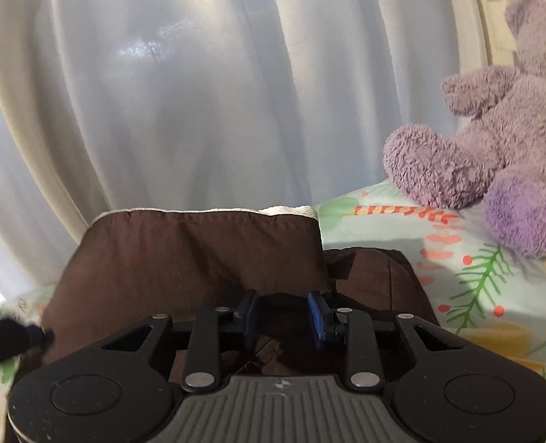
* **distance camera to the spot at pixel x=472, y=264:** 201mm
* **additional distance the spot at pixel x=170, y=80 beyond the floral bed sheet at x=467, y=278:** 171mm
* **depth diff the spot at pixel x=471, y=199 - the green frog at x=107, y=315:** Not in this picture
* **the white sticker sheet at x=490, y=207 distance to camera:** Not in view
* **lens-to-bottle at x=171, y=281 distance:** Can't see any bottle
